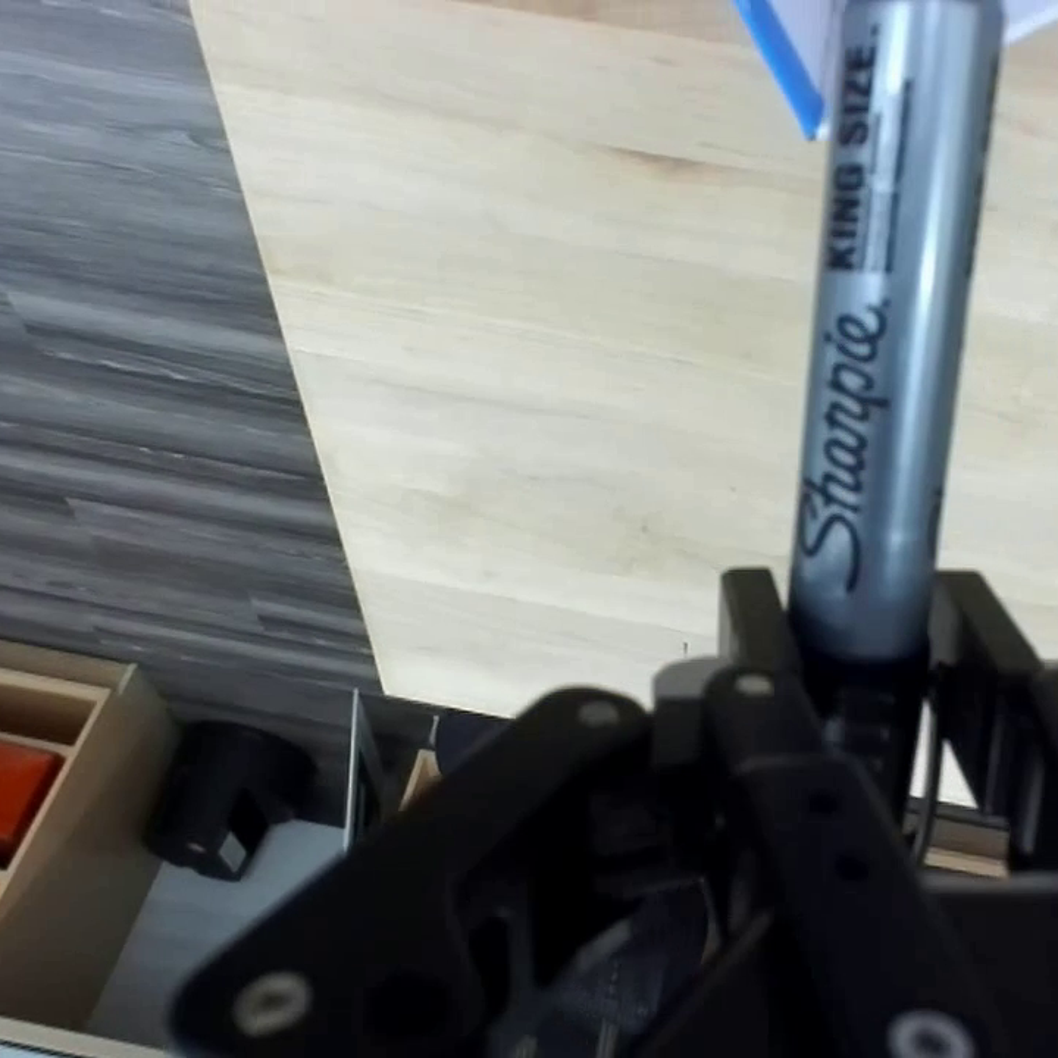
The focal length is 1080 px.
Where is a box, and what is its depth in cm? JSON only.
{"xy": [785, 65], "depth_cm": 19.9}
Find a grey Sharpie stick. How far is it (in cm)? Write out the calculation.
Position in the image: (892, 324)
Opposite edges: (815, 327), (963, 340)
Apparent size = sqrt((963 - 815)^2 + (340 - 327)^2) = 149 px
True size ≈ 1.9 cm
Distance from the camera = focal length * true size / apparent size = 1080 * 1.9 / 149 = 13.8 cm
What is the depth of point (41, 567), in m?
2.63
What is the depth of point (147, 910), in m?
3.58
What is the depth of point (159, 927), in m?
3.57
